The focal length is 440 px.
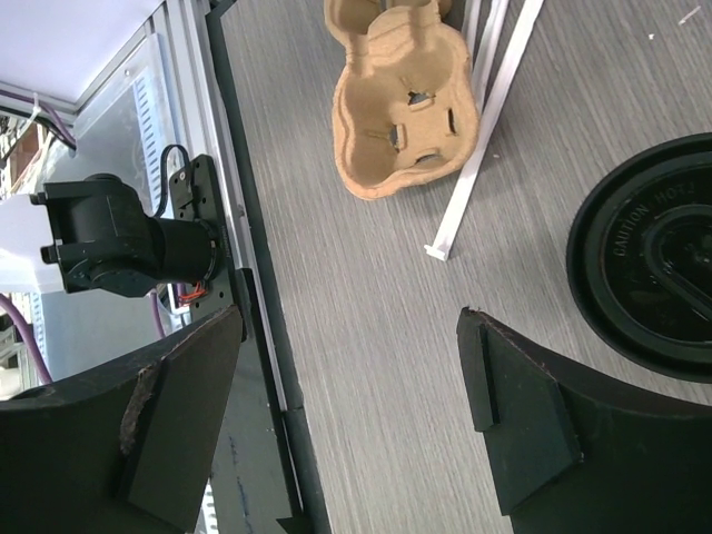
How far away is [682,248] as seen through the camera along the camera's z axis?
0.482 feet

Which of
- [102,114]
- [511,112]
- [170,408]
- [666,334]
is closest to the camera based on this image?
[170,408]

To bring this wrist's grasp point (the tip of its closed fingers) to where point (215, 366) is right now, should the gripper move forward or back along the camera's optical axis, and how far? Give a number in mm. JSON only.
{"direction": "back", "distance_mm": 25}

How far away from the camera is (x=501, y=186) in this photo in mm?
284

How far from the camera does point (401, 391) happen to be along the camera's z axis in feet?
1.059

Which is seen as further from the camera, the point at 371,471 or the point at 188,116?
the point at 188,116

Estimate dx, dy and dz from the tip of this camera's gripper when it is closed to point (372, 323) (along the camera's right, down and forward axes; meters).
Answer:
(0.014, 0.026, 0.189)

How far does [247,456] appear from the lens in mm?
410

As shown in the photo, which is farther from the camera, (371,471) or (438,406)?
(371,471)

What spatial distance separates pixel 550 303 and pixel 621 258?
114 mm

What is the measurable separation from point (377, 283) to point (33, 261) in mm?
244

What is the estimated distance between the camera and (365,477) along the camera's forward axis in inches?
13.32

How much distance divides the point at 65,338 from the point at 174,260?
38.1 centimetres

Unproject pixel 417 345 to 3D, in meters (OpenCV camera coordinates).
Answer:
(0.043, 0.057, 0.316)

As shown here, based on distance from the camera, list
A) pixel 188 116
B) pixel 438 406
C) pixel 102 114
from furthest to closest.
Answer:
pixel 102 114 > pixel 188 116 > pixel 438 406

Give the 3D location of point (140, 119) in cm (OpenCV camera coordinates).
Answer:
(-26.6, -18.0, 53.0)

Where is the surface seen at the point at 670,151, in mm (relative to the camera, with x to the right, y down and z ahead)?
(113, -42, 156)

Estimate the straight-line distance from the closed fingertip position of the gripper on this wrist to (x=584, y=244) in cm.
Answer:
9.8

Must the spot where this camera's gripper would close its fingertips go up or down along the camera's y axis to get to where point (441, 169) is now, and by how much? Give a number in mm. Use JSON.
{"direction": "up", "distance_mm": 77}

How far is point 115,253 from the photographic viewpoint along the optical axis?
1.069 ft

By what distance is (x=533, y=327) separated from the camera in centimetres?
27.1

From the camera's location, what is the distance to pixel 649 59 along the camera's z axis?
23.9 cm

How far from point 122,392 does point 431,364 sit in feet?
0.838

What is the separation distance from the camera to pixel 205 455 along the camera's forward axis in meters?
0.117

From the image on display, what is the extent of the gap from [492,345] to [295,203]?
0.292m

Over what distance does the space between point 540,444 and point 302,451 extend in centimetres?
33.9
